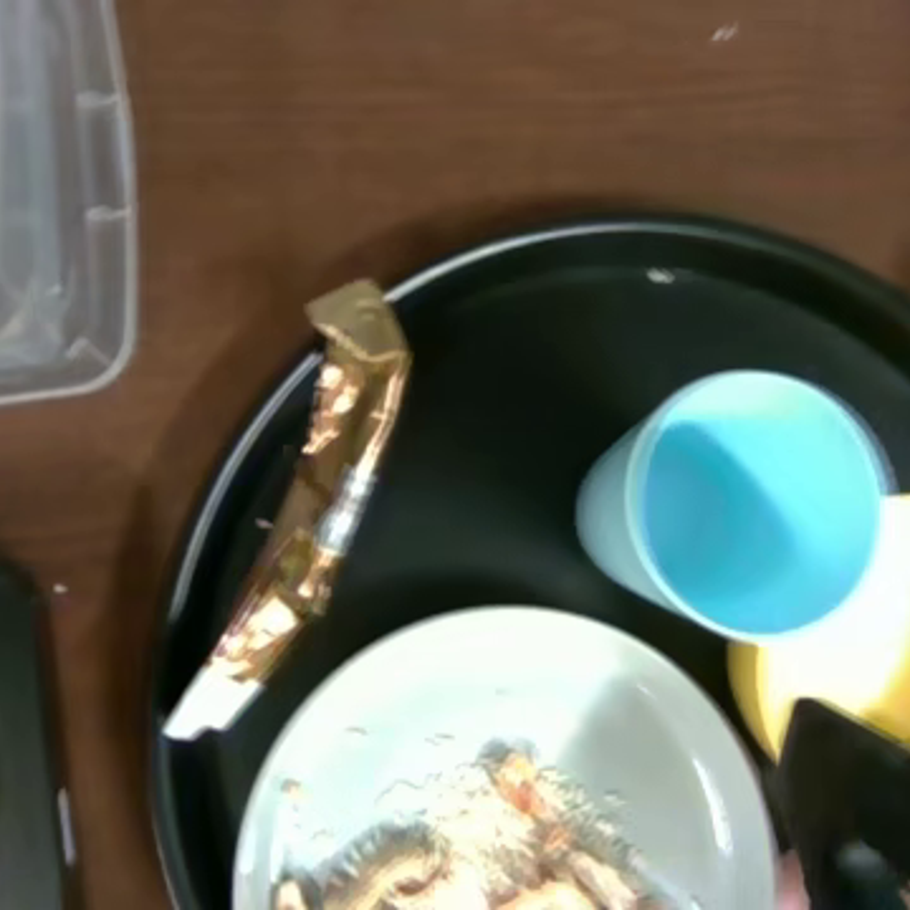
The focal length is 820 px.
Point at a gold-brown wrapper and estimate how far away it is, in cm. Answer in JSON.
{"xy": [357, 388], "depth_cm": 27.9}
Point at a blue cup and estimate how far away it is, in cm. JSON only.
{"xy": [734, 494], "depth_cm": 29.1}
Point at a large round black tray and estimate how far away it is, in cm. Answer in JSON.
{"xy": [577, 317], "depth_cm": 32.6}
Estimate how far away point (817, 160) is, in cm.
34.6
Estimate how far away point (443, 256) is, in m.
0.306
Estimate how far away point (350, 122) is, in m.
0.333
